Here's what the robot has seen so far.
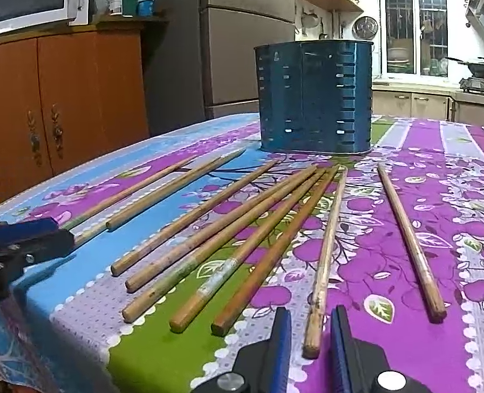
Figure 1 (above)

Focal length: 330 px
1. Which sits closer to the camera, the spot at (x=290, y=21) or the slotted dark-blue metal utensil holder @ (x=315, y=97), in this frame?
The slotted dark-blue metal utensil holder @ (x=315, y=97).
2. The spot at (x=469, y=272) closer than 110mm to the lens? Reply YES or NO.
NO.
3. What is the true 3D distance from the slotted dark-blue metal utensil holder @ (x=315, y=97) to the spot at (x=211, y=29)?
795mm.
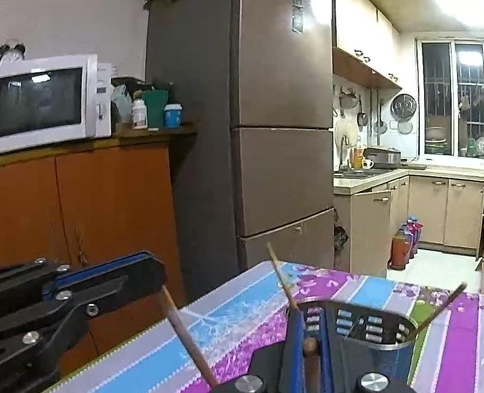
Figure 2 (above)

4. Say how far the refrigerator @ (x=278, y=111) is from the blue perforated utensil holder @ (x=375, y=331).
890mm.
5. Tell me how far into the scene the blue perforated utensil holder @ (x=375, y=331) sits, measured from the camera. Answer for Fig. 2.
344mm.
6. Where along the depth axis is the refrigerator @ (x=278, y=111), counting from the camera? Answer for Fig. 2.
1108mm.
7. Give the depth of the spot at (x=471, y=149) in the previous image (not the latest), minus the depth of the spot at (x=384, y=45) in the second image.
-2226mm.
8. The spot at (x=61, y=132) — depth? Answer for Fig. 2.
800mm.
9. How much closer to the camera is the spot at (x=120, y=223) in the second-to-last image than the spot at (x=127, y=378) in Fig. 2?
193mm.
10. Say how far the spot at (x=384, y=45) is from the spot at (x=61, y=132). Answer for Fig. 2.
2795mm.
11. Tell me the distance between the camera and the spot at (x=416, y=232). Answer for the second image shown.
2639mm.
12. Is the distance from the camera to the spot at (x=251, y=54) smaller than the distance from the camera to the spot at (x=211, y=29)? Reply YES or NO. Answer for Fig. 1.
NO.
